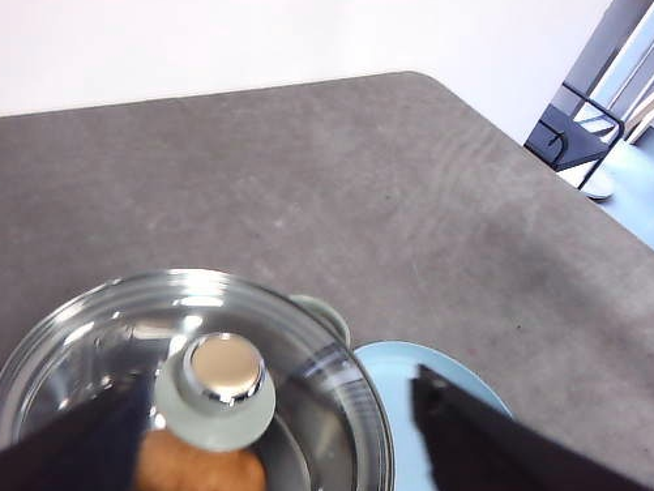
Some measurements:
forward TCP travel left to the orange-brown potato at (200, 481): 0.20 m
wrist frame vert delta from the gripper axis to the orange-brown potato at (200, 481): Down: 0.19 m
the orange-brown potato at (200, 481) left/right of gripper: Left
